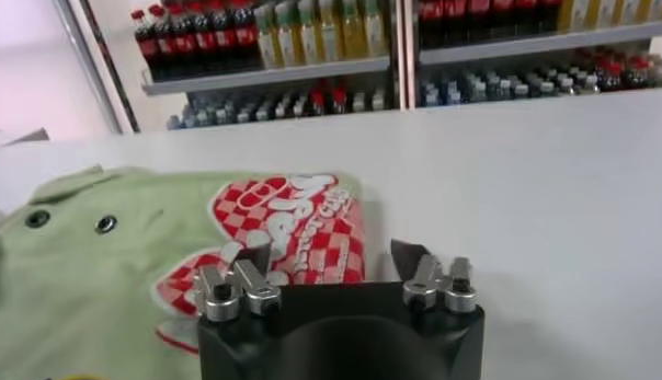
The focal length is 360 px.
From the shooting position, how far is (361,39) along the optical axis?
116.5 centimetres

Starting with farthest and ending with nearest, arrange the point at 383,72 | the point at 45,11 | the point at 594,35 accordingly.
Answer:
the point at 45,11, the point at 383,72, the point at 594,35

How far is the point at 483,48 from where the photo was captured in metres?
1.085

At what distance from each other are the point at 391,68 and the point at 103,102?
1631 millimetres

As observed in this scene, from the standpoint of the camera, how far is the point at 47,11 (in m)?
1.775

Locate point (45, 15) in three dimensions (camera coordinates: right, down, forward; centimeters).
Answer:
(-137.8, -84.1, 177.9)

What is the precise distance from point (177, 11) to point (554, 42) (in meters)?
1.201

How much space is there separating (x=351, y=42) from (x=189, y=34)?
0.538 meters

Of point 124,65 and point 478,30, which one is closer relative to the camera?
point 478,30

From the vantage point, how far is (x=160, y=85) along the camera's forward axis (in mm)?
1264

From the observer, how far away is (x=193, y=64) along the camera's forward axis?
1.257 metres

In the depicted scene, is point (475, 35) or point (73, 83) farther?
point (73, 83)

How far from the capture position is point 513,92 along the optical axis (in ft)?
3.847

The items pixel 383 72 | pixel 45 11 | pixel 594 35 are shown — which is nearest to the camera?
pixel 594 35

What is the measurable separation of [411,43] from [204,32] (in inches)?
26.61

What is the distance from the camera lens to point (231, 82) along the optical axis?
4.103 ft

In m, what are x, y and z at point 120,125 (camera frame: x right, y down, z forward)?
(-1.172, -0.359, 2.026)

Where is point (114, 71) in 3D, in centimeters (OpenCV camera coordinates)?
(-71.1, -38.8, 119.9)

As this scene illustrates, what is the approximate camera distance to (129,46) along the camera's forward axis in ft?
6.073

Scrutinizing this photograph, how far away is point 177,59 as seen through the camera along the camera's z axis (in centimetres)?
124.8

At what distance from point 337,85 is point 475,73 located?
517 millimetres

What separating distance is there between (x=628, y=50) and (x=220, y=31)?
137.5 centimetres

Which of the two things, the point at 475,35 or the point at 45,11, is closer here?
the point at 475,35
